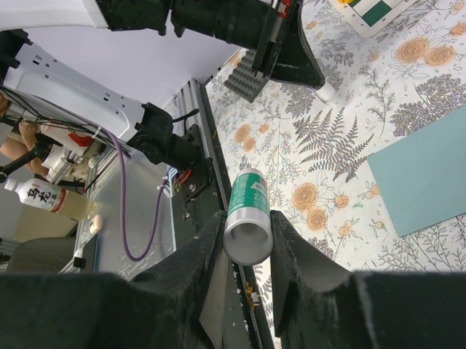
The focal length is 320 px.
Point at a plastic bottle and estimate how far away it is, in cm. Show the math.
Location: (42, 195)
Endpoints: (46, 210), (54, 185)
Span in the image = √((54 − 46)² + (210 − 185)²) = 26 px
Real span ≈ 7.3 cm
Depth = focal length × real span ÷ span in the image = 320 × 7.3 ÷ 26 = 89.8 cm
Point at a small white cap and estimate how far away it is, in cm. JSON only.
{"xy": [10, 185], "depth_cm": 83.0}
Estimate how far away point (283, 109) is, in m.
0.54
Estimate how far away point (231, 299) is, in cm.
44.1
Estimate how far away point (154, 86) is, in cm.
86.1
